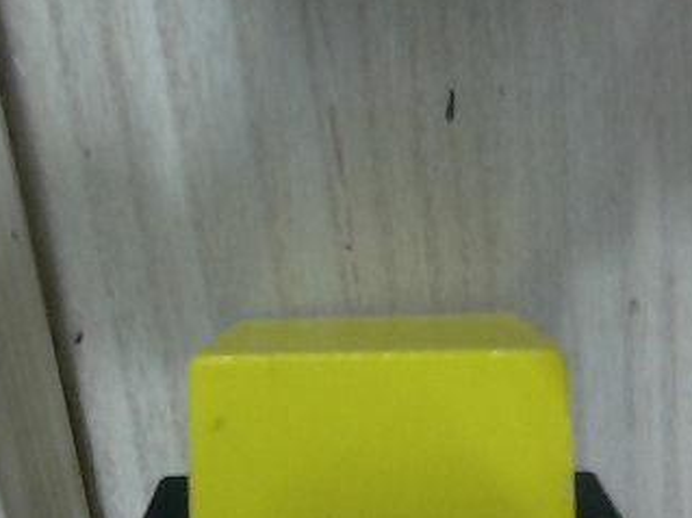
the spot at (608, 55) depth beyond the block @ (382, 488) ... 3.6 cm
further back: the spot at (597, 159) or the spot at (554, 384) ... The spot at (597, 159)
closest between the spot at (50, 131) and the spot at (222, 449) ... The spot at (222, 449)
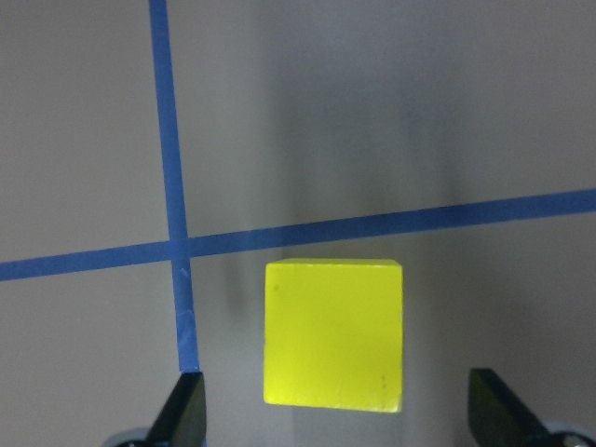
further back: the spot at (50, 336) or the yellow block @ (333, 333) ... The spot at (50, 336)
